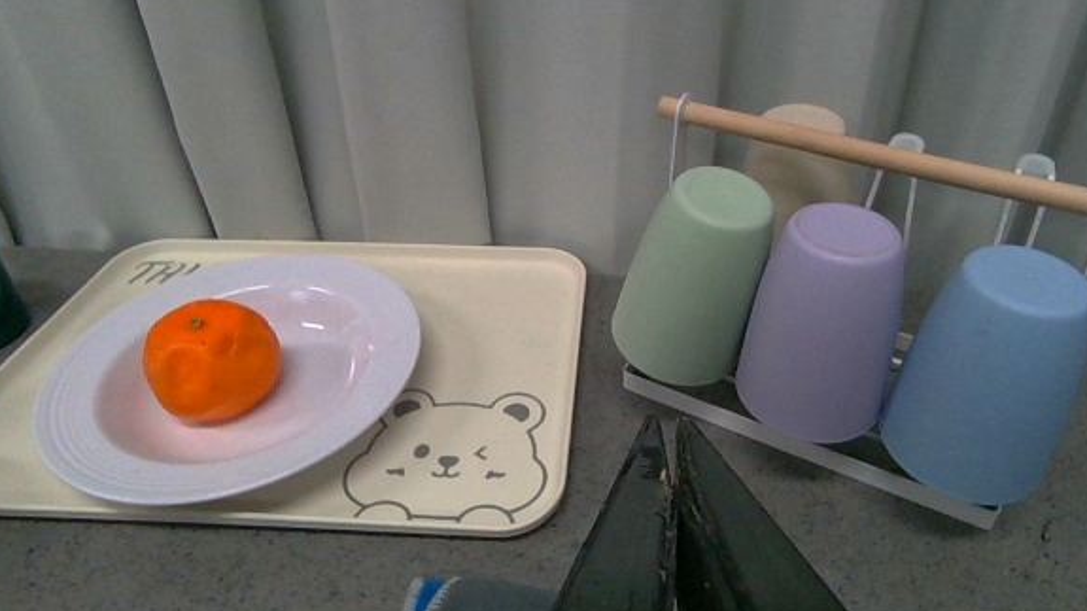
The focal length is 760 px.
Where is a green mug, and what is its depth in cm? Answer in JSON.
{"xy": [689, 290], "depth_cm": 38.5}
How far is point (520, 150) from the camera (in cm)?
57.5
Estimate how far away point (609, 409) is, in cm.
48.4
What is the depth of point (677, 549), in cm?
8.5
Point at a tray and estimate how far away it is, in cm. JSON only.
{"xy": [500, 309], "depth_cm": 56.9}
